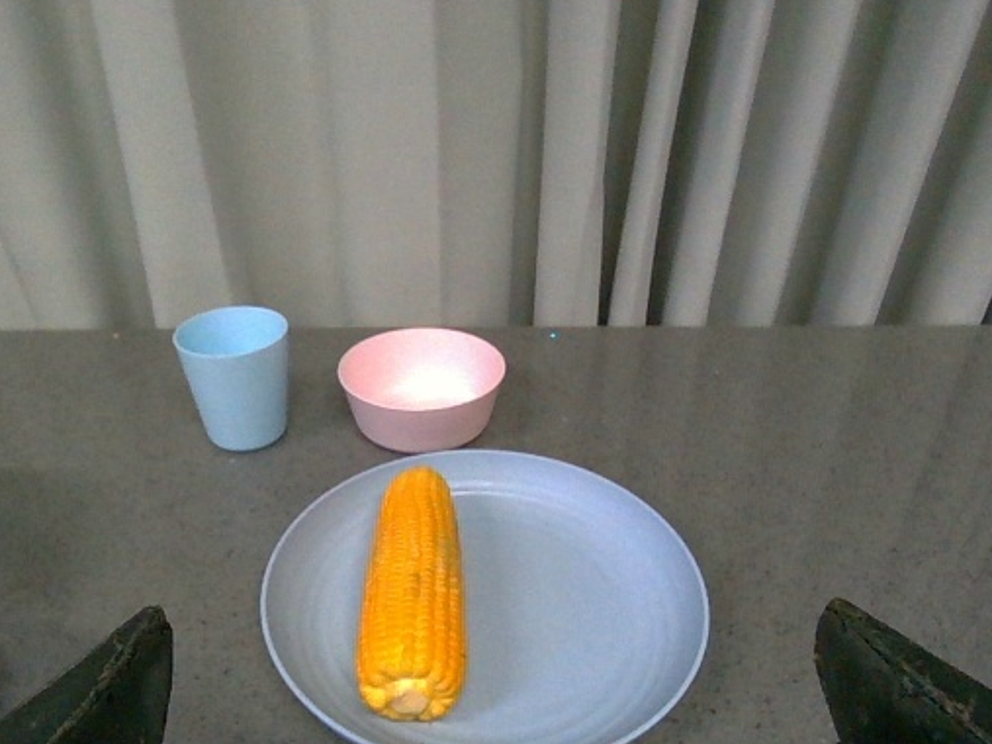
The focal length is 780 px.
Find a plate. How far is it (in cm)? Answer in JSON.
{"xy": [586, 588], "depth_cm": 42.1}
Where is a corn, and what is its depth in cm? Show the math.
Pixel: (411, 637)
Endpoints: (364, 593), (462, 593)
Span in the image = 462 - 364 = 98 px
Physical span ≈ 4.6 cm
Distance from the camera = focal length * physical span / span in the image = 780 * 4.6 / 98 = 36.6 cm
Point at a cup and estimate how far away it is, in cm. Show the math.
Pixel: (241, 382)
Endpoints: (222, 308), (267, 443)
Span in the image = sqrt((267 - 222)^2 + (443 - 308)^2) = 142 px
Physical span ≈ 10.1 cm
Distance from the camera = focal length * physical span / span in the image = 780 * 10.1 / 142 = 55.5 cm
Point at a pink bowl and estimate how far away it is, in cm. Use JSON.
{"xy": [419, 386], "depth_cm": 59.8}
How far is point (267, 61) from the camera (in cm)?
60.8
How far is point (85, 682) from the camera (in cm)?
8.2
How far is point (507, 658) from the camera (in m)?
0.382
